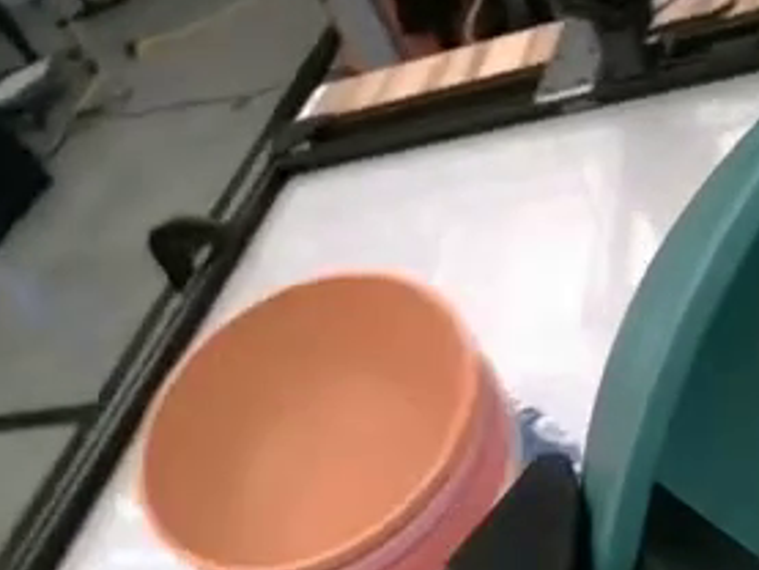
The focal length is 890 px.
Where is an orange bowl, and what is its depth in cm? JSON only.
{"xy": [313, 412], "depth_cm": 40.1}
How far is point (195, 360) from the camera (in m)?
0.375
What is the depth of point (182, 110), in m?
3.540
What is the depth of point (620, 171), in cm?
68.3
